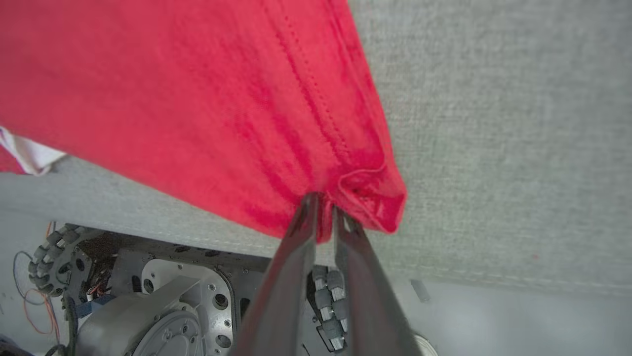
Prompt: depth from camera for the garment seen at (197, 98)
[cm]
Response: The garment seen at (197, 98) sits about 9.5 cm away.

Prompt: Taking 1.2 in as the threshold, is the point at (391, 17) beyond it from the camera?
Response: Yes.

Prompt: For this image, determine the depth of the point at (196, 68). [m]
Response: About 0.092 m.

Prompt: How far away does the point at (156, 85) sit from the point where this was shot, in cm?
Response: Its depth is about 9.8 cm.

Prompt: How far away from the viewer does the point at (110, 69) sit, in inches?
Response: The depth is 3.9 in.

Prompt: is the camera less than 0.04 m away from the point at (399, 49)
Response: No.

